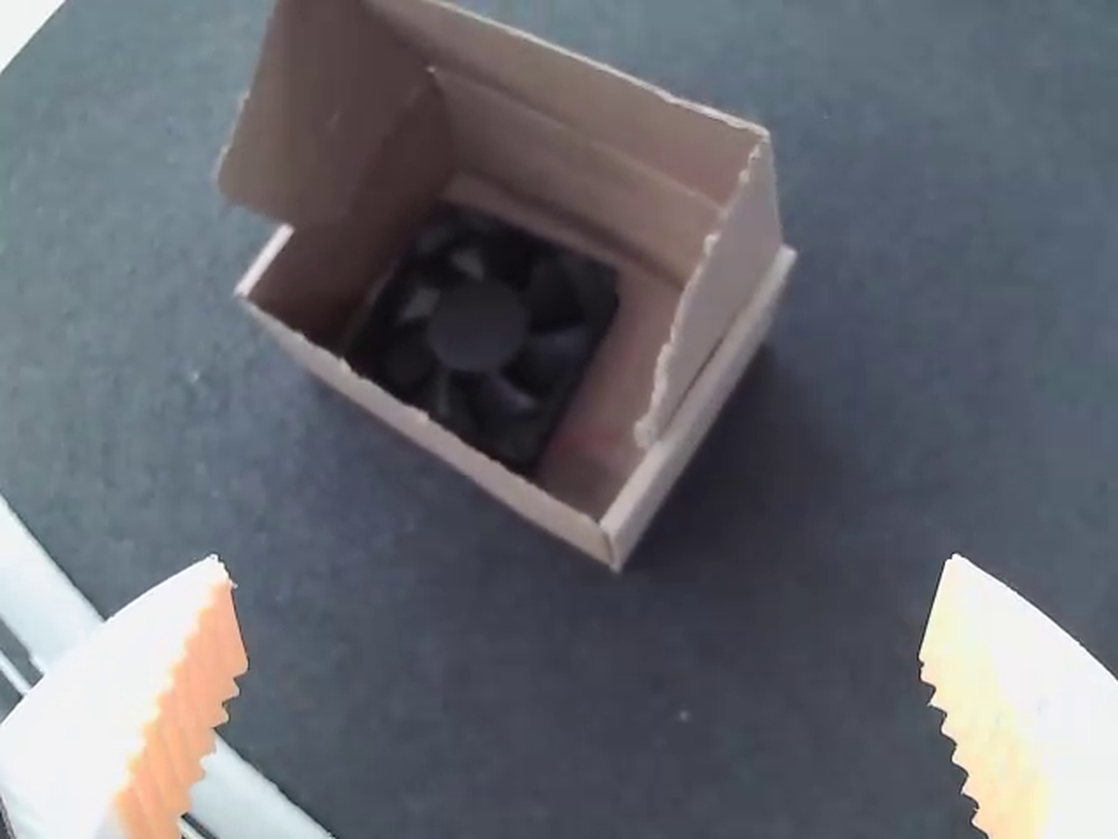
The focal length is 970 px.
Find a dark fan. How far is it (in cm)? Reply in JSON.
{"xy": [491, 318], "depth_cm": 40.4}
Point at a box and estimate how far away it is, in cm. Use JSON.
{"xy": [386, 109], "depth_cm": 36.3}
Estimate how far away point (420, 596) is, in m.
0.405
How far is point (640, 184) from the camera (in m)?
0.368
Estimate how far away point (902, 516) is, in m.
0.400
